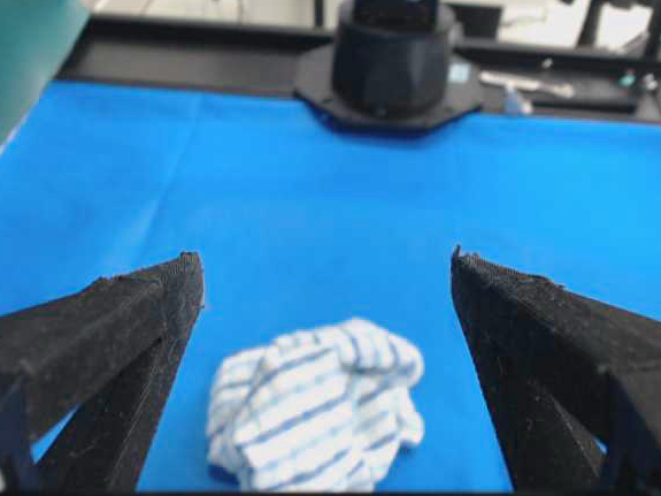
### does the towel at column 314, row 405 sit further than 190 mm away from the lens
Yes

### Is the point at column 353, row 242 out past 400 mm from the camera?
Yes

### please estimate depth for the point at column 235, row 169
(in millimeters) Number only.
682

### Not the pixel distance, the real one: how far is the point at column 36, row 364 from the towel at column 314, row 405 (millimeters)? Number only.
278

